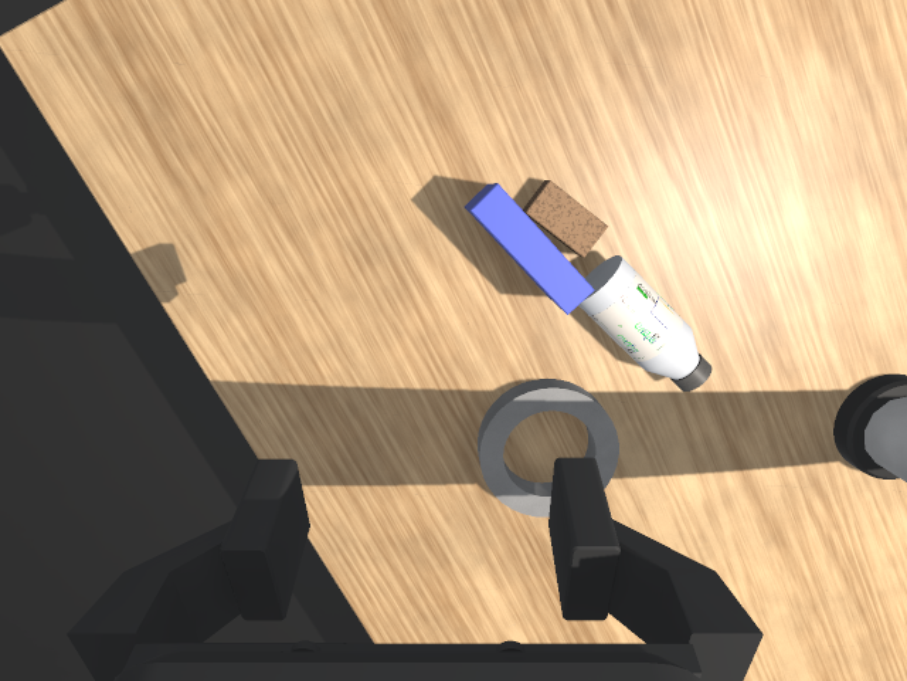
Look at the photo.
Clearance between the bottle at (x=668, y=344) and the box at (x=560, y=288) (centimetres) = 1
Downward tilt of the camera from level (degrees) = 75
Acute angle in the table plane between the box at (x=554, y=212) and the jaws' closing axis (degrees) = 37
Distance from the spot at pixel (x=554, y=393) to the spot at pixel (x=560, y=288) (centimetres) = 10
